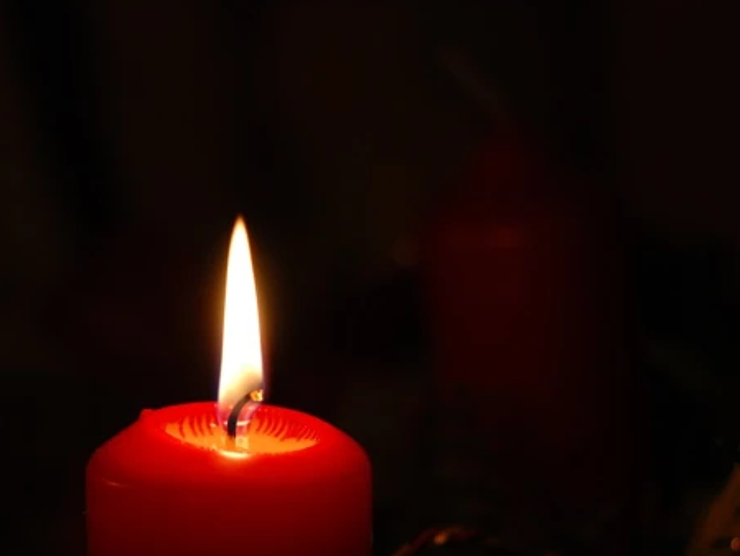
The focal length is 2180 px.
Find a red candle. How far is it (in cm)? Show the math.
Pixel: (534, 322)
Endpoints: (488, 141), (580, 500)
Size in pixels = √((580 − 488)² + (500 − 141)²) = 371 px
Actual size ≈ 10.0 cm
Distance from the camera = focal length × actual size ÷ size in pixels = 2180 × 10.0 ÷ 371 = 58.8 cm
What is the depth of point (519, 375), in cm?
58.4
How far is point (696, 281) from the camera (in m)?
0.622
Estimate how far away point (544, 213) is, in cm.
59.9
